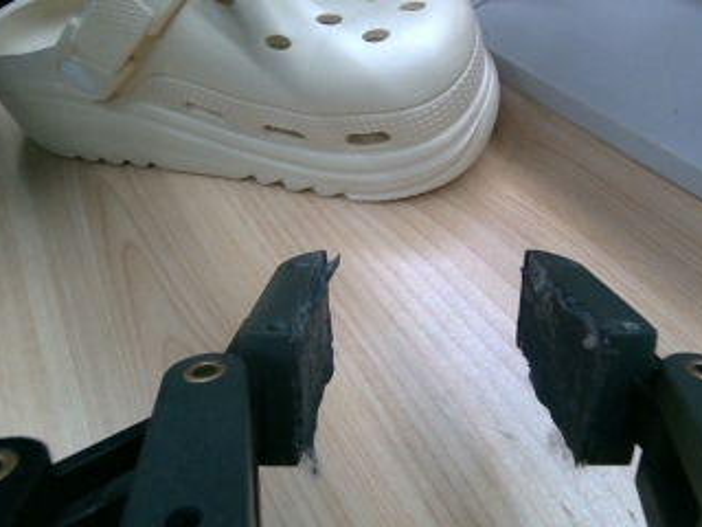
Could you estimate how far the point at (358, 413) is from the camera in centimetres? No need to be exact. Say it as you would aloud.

sixteen centimetres

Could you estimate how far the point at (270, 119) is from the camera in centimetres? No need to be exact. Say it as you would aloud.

nineteen centimetres

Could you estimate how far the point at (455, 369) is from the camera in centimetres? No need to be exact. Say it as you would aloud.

sixteen centimetres

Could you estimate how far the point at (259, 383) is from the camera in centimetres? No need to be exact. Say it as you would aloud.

eight centimetres

